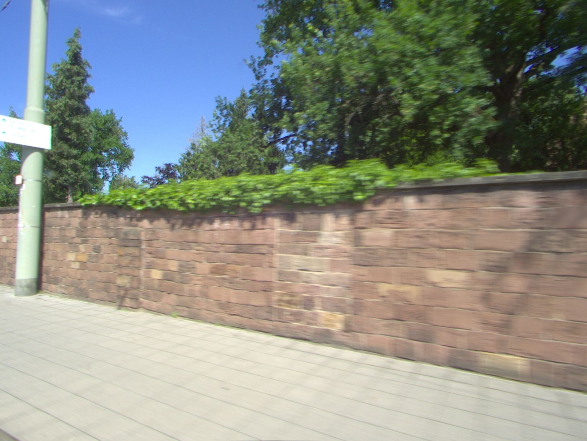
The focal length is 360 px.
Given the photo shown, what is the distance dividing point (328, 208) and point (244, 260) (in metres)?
1.47

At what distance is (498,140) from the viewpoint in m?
13.0

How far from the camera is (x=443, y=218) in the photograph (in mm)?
4012

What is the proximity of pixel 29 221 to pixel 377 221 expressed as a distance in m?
8.31

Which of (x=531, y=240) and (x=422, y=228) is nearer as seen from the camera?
(x=531, y=240)

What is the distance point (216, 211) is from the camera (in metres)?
5.52

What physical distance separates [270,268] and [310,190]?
1176 mm

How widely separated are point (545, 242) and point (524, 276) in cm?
36

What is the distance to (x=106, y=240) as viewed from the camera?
6.68 m

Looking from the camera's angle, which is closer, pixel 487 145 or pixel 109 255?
pixel 109 255

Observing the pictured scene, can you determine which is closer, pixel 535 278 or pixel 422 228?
pixel 535 278

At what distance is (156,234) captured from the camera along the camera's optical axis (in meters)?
6.21

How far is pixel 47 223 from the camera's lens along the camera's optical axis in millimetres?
7946

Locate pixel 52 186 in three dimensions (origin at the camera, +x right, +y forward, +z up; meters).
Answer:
(-12.76, 18.41, 1.74)

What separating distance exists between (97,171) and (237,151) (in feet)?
135

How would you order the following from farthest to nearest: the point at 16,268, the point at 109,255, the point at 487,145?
the point at 487,145 → the point at 16,268 → the point at 109,255

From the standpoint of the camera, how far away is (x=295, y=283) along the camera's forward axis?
15.7ft

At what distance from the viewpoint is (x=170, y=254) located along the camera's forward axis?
19.7 ft

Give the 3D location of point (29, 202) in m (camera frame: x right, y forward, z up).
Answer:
(-6.18, 8.09, 0.41)

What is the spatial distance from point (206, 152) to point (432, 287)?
1279 centimetres

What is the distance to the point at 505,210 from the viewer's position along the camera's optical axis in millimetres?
3729

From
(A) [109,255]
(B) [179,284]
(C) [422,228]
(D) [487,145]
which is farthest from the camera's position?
(D) [487,145]

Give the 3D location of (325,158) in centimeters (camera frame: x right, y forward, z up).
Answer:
(106, 1207, 196)
